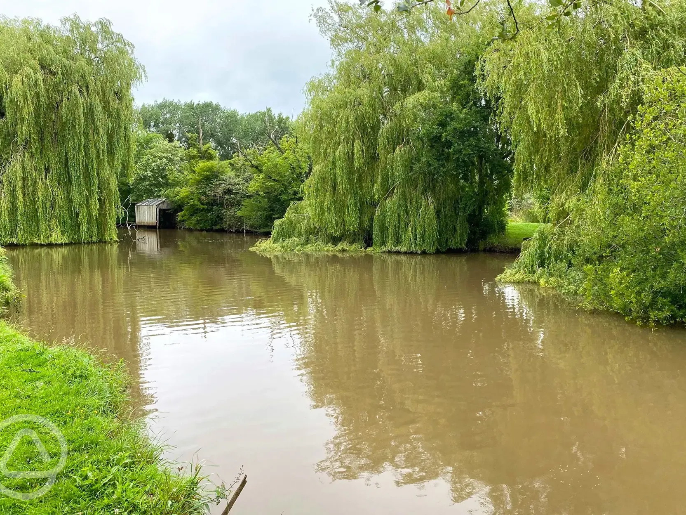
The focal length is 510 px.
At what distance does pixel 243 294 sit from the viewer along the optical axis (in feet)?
39.2

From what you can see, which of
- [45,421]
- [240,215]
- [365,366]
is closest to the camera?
[45,421]

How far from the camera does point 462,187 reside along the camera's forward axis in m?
20.0

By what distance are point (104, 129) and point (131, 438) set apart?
2116 centimetres

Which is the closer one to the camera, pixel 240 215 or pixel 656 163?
pixel 656 163

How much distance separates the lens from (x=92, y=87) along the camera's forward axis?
21795mm

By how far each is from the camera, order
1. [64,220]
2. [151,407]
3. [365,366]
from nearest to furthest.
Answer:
[151,407], [365,366], [64,220]

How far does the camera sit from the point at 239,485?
10.6 feet

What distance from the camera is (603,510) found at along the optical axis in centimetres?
347

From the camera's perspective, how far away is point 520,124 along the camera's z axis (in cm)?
1225

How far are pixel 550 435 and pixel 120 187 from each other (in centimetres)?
4342

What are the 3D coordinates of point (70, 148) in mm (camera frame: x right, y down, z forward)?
(-11323, -4519, 21315)

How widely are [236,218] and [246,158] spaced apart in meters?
4.26

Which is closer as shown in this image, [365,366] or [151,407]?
[151,407]

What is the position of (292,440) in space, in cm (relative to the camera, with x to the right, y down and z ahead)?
(-44, 160, 449)

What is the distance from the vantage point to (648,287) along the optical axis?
25.3 feet

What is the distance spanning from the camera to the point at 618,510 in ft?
11.4

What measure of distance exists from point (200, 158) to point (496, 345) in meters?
41.5

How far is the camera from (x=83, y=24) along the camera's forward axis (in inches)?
888

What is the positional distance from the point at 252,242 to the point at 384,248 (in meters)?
10.9

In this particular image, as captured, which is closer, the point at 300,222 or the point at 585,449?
the point at 585,449

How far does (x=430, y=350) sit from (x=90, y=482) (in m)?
4.85

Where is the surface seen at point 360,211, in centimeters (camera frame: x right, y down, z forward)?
(74, -189, 2103)
